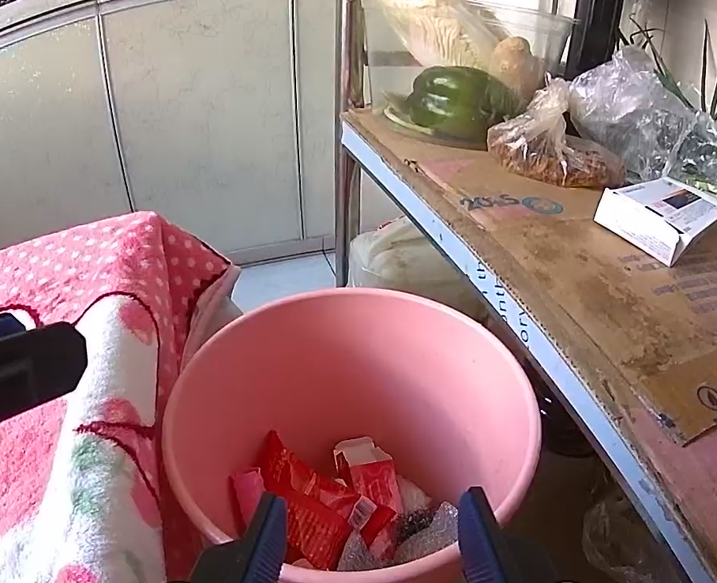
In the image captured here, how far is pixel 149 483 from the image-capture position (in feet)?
0.710

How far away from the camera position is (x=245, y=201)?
3.651 ft

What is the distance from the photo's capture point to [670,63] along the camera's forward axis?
19.01 inches

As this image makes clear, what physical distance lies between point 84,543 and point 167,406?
11.8 cm

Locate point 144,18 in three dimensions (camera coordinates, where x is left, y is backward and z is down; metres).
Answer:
(0.425, -0.805, -0.570)

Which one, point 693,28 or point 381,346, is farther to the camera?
point 693,28

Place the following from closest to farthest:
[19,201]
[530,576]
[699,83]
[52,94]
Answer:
[530,576]
[699,83]
[52,94]
[19,201]

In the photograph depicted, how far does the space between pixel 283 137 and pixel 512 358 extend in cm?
89.0

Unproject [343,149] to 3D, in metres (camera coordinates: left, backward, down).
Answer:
(0.020, -0.624, -0.188)

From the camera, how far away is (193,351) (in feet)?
1.252

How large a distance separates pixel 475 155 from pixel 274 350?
260mm

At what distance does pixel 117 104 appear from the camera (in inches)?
34.85

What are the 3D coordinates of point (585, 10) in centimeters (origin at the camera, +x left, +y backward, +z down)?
(-23.8, -42.7, -32.0)

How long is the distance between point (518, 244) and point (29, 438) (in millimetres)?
312

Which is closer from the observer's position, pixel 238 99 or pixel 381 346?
pixel 381 346

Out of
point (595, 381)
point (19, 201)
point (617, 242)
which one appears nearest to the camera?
point (595, 381)

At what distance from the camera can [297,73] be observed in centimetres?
97.9

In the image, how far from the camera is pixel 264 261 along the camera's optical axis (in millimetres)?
1229

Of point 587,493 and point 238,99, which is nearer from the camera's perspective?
point 587,493

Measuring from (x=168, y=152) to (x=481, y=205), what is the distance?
0.851m

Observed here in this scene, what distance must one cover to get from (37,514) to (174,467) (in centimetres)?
8.1

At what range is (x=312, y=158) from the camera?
1.105 m

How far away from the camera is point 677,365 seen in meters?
0.209
